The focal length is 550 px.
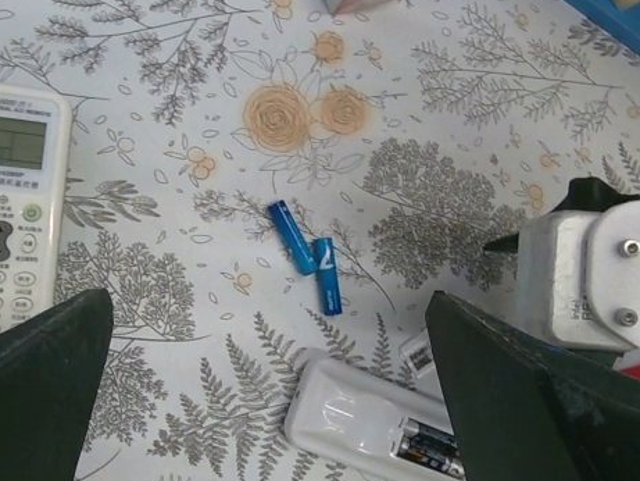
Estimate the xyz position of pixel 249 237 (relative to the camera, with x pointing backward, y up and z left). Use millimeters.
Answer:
(-295, 2, 39)

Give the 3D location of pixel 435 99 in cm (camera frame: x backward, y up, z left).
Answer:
(-34.5, 8.8, -7.1)

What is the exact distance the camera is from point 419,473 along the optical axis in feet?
0.977

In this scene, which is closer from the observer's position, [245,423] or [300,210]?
[245,423]

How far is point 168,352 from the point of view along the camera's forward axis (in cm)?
27.4

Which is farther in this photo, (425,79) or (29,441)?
(425,79)

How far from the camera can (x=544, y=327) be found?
0.169m

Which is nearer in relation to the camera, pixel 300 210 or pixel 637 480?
pixel 637 480

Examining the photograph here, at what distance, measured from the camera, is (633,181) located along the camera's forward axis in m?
0.398

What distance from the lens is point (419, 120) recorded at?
34.0 centimetres

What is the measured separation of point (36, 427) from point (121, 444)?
180 mm

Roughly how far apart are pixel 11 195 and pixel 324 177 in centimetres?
16.3

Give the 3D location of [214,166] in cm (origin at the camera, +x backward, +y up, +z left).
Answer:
(-29.1, 4.0, 5.7)

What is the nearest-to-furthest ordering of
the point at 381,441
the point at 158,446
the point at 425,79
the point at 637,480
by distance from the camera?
the point at 637,480 < the point at 158,446 < the point at 381,441 < the point at 425,79

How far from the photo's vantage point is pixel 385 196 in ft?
1.072

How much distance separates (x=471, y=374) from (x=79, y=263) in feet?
0.683

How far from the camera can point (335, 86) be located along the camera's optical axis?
0.321 metres

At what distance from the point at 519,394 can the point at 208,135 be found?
231mm

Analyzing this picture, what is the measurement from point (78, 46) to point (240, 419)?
212 millimetres

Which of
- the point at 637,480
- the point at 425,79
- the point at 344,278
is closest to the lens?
the point at 637,480

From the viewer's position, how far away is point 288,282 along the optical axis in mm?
301

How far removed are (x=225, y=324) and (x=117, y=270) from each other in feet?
0.206

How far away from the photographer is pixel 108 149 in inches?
10.71
